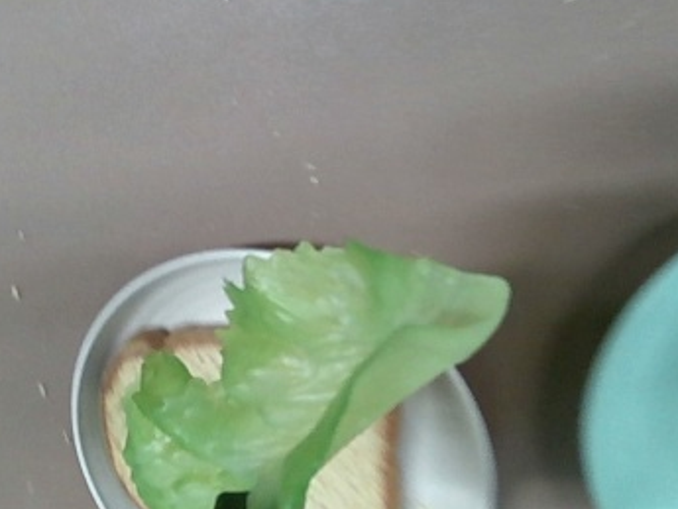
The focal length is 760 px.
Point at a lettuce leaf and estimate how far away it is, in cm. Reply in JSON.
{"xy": [337, 331], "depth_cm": 14.0}
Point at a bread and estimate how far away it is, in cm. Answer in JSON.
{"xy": [354, 492], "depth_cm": 33.6}
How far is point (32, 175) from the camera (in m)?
0.362
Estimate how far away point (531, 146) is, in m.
0.290
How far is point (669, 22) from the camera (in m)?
0.264
